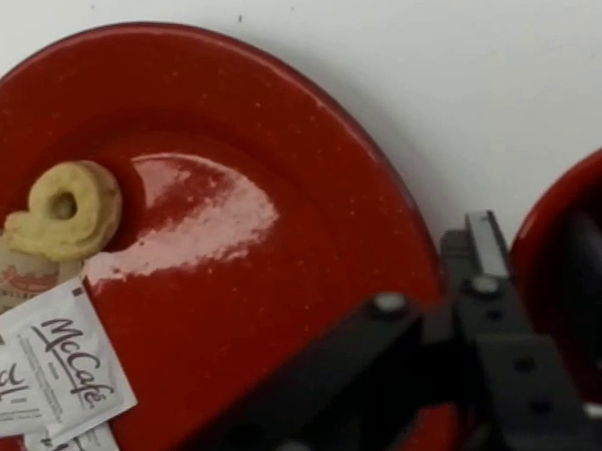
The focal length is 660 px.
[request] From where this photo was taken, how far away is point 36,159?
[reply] 31 centimetres or so.
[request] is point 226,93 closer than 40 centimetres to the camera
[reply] Yep.
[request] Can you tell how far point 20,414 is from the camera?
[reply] The depth is 33 centimetres.
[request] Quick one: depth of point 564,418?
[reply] I'd estimate 8 centimetres.
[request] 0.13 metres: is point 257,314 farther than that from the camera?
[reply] Yep.
